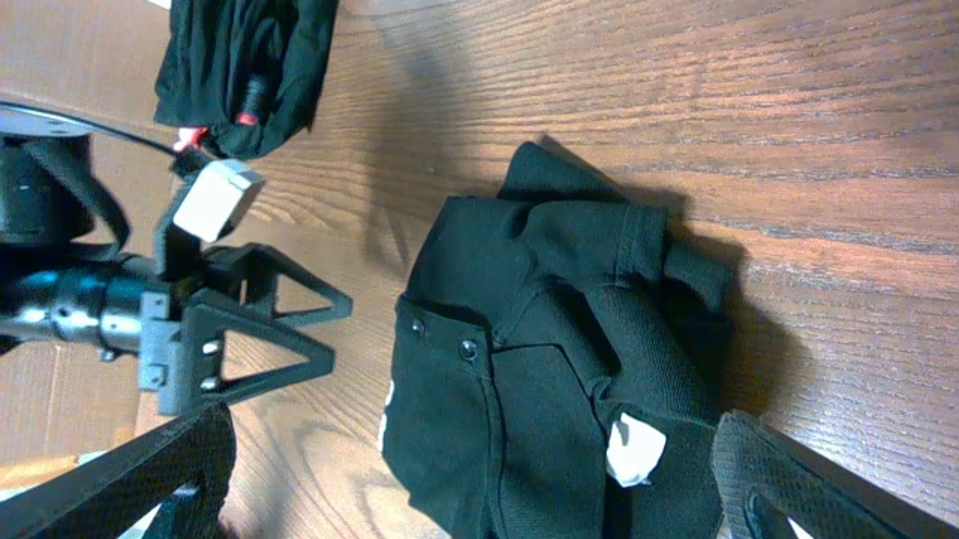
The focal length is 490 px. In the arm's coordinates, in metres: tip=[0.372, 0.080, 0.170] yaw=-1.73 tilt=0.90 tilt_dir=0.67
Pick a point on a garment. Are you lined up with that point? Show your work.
Garment: pixel (564, 328)
Where the gripper would land if it went straight down: (715, 384)
Error right in the image ≈ -0.071 m
Error up in the image ≈ 0.023 m
Image right, in the arm's axes = (cos(yaw), sin(yaw)) = (cos(-1.73), sin(-1.73)) = (-0.159, -0.987)
Image up, in the arm's axes = (-sin(yaw), cos(yaw)) = (0.987, -0.159)
Move = error right × image right + error up × image up = -0.071 × (-0.159, -0.987) + 0.023 × (0.987, -0.159) = (0.034, 0.066) m
Target = tip + move = (0.372, 0.080) + (0.034, 0.066) = (0.406, 0.146) m
Length of the move = √(0.034² + 0.066²) = 0.074 m
Lined up (within 0.02 m)? 0.074 ≥ 0.02, so no
